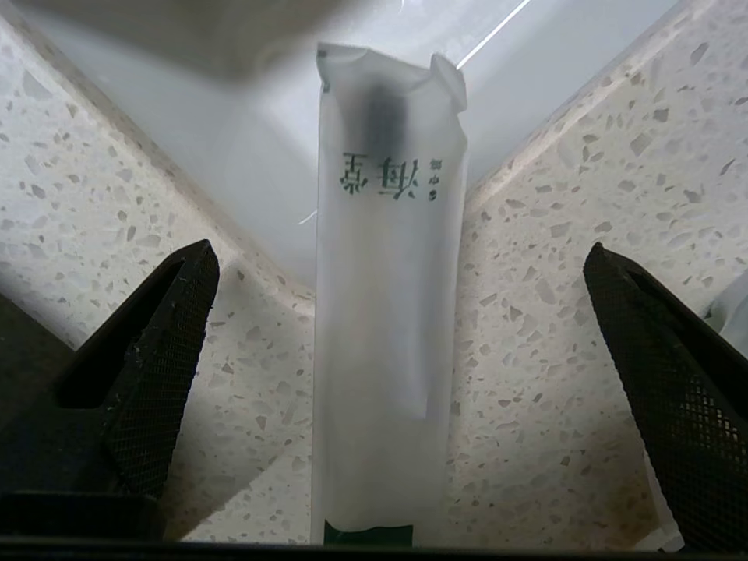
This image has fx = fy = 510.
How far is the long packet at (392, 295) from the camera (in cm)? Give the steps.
Real size ≈ 3.6 cm
Edges: (315, 294), (454, 296)
Size in pixels = √((454 − 315)² + (296 − 294)²) = 139 px
Distance from the camera = focal length × real size / size in pixels = 510 × 3.6 / 139 = 13.2 cm
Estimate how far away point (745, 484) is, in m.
0.071
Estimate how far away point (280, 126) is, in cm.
23.9
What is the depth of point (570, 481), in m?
0.156
